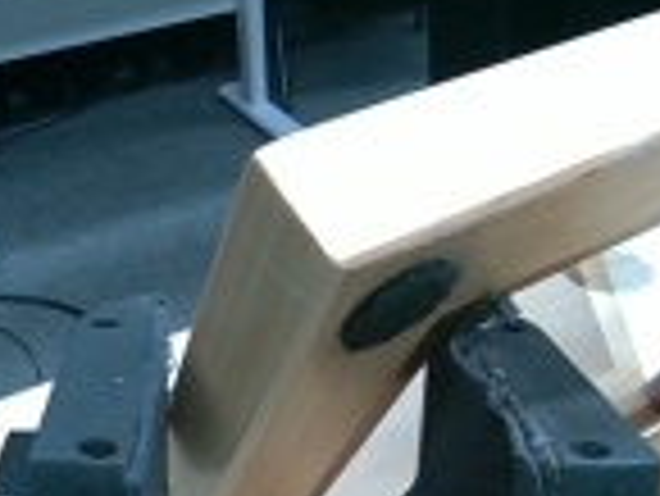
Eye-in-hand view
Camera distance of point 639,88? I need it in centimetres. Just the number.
9.0
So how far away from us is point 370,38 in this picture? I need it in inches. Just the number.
112.5
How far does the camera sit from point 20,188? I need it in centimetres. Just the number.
203.5
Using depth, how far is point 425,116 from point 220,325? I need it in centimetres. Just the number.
2.6
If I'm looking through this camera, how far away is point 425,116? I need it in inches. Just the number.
3.3
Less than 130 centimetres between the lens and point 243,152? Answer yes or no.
no
